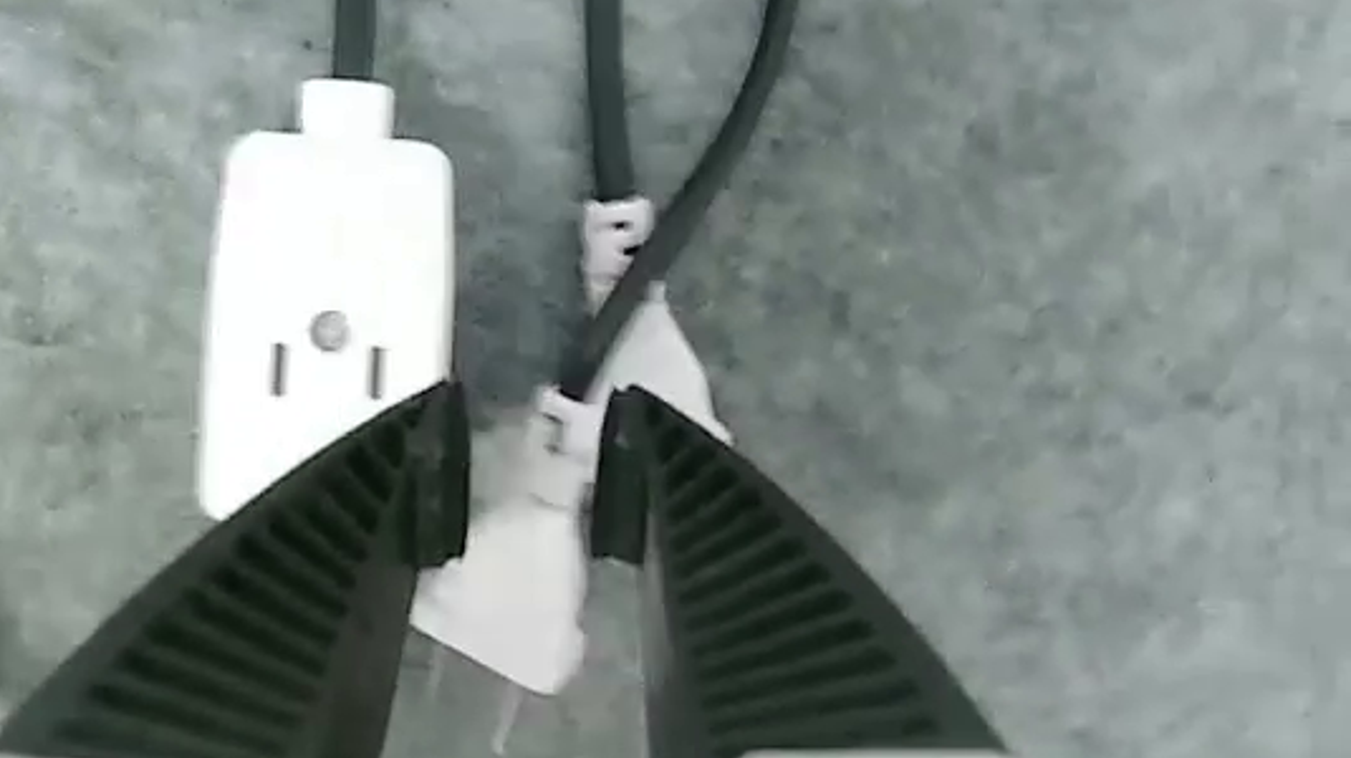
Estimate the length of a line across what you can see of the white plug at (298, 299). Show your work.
Physical span ≈ 3.0 cm
Opposite edges: (207, 294), (449, 308)
Span in pixels = √((449 − 207)² + (308 − 294)²) = 242 px
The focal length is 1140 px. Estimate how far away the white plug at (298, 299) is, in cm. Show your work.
Distance = focal length × physical span ÷ span in pixels = 1140 × 3.0 ÷ 242 = 14.1 cm
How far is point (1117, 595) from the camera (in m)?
0.193
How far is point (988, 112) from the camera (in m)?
0.184
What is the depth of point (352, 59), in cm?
15.9
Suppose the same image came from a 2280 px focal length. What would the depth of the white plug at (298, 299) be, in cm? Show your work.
Distance = focal length × physical span ÷ span in pixels = 2280 × 3.0 ÷ 242 = 28.3 cm
